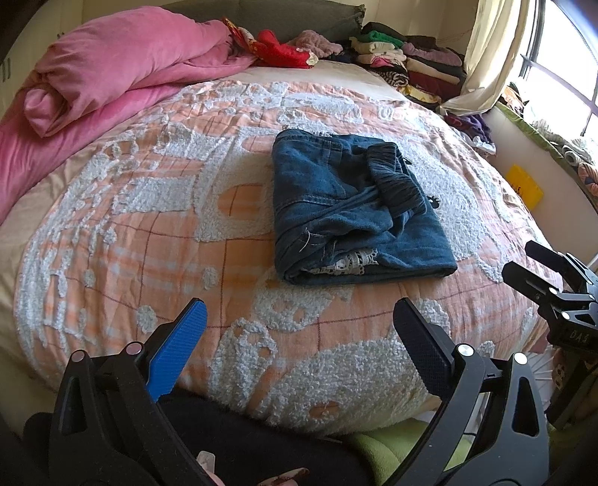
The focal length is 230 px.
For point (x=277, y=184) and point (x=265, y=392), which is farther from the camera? point (x=277, y=184)
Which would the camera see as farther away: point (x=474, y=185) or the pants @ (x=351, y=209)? point (x=474, y=185)
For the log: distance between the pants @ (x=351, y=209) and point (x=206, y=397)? 19cm
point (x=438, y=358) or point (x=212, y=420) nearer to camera point (x=438, y=358)
